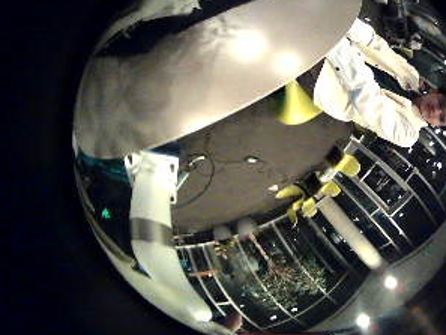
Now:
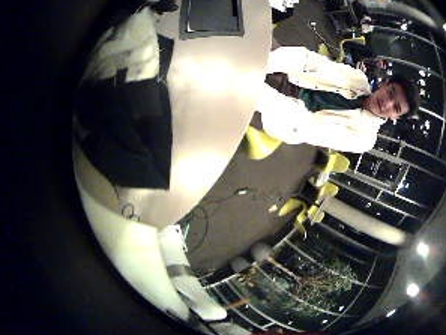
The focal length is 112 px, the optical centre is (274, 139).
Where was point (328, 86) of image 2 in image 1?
[387, 69]
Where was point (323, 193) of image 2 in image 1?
[324, 189]
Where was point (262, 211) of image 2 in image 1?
[262, 186]
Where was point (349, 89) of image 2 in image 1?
[404, 80]
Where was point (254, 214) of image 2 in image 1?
[255, 187]
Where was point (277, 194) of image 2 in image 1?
[282, 175]
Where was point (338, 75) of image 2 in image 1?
[395, 64]
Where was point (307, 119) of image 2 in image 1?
[372, 83]
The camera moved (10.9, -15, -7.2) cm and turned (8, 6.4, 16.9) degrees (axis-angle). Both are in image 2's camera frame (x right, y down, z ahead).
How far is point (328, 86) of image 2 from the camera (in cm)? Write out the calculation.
Same point in image 1: (387, 69)
Lens distortion: too large to triangulate
Depth ≈ 49.0 cm
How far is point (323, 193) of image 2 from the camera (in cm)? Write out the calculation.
Same point in image 1: (324, 189)
Lens distortion: too large to triangulate
Depth ≈ 278.6 cm
